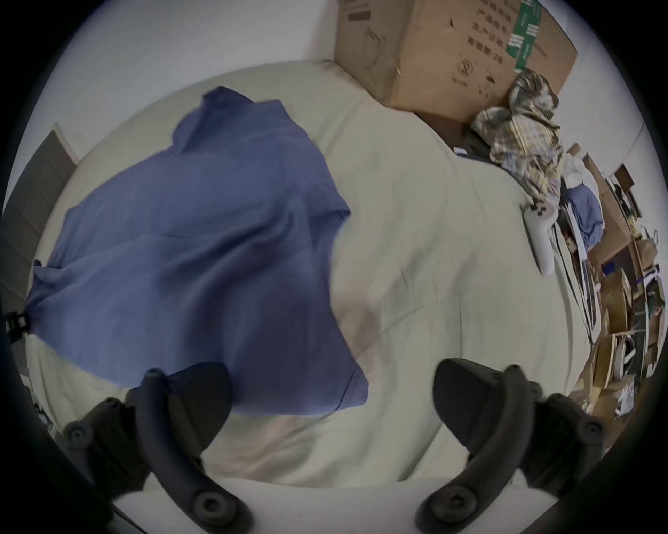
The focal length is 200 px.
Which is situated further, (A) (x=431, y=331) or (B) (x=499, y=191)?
(B) (x=499, y=191)

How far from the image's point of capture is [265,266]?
0.478 feet

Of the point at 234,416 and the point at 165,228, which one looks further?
the point at 165,228

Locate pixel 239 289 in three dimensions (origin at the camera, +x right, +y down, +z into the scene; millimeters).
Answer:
(-73, 16, 140)

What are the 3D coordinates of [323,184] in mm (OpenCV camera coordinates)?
(-11, -82, 183)

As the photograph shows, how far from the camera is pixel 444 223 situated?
0.602 feet

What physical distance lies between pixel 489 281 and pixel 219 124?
40.3 cm

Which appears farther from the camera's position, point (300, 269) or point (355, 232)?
point (355, 232)

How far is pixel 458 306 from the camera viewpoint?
151mm

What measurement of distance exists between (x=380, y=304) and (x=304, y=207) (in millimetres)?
104

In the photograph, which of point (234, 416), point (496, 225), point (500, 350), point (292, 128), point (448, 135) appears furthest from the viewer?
point (448, 135)

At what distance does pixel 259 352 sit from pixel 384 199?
18.8 centimetres

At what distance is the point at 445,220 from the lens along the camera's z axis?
0.185 meters

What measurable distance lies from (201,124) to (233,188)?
165mm

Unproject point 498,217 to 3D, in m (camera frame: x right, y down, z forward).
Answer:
(0.221, -0.068, 0.201)

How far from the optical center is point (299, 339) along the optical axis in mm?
132

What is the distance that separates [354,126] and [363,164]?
0.323 ft

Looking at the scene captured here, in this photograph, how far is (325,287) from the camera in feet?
0.485

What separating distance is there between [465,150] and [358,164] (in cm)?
22.8

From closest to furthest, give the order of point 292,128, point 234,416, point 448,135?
point 234,416, point 292,128, point 448,135

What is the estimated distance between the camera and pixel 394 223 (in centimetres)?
17.6

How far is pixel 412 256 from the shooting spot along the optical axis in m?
0.165

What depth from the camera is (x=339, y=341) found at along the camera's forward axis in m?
0.132
